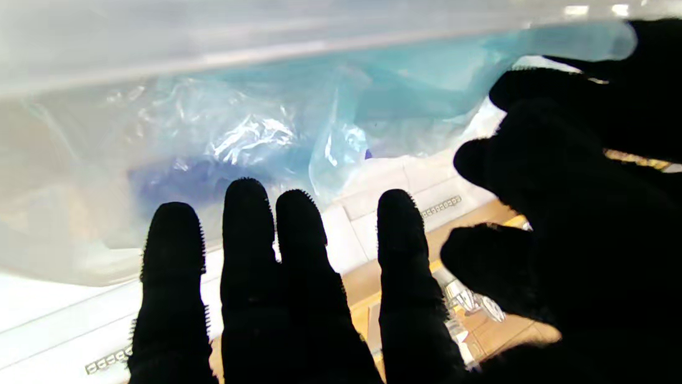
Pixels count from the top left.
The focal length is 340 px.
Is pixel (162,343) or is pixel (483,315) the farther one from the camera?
Pixel (483,315).

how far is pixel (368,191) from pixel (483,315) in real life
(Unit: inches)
7.4 inches.

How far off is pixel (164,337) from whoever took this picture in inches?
3.7 inches.

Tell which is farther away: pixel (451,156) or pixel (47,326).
Pixel (451,156).

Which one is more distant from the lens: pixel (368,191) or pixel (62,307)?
Pixel (368,191).

